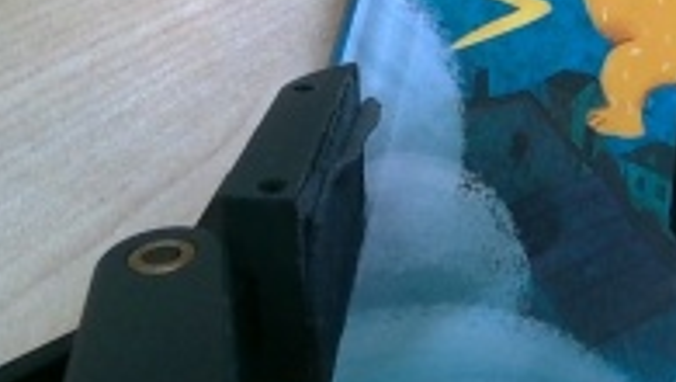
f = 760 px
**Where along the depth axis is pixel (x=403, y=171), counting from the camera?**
Close to 117mm.

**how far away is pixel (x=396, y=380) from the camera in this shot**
107mm, roughly.

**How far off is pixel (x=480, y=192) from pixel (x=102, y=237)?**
It's about 62mm.

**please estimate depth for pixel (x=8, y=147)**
Depth: 129mm.

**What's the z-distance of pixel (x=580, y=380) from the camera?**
That's 111mm.

